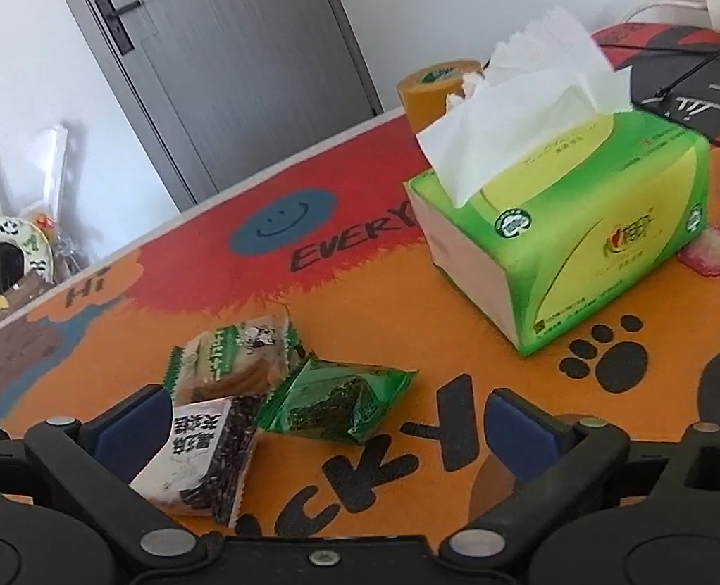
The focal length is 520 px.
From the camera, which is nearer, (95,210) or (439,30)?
(439,30)

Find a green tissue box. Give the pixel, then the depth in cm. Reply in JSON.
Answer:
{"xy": [578, 216], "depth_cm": 19.7}

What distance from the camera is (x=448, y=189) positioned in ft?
0.759

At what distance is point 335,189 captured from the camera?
43.5 cm

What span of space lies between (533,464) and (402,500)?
10.5 centimetres

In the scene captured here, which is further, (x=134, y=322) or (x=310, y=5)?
(x=310, y=5)

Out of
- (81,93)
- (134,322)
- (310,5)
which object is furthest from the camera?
(310,5)

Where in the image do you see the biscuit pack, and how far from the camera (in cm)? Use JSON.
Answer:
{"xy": [239, 355], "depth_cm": 26.7}

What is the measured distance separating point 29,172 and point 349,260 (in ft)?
5.757

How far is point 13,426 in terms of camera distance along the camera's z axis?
0.326 metres

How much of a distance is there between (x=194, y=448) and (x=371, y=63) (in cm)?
179.0

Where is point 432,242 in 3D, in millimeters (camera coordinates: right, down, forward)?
(38, -26, 275)

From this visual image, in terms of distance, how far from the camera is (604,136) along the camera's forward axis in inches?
8.59

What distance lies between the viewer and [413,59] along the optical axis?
141.3 centimetres

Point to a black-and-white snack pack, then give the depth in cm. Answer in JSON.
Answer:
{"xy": [204, 460], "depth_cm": 20.4}

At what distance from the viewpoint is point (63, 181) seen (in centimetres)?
161.7

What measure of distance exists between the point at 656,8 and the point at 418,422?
60.9cm

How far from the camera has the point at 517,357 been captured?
0.231m

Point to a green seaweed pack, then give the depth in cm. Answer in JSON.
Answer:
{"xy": [334, 397], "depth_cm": 21.0}

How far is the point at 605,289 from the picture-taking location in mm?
221

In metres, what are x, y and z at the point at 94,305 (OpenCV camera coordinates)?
(-0.237, 0.014, 0.431)
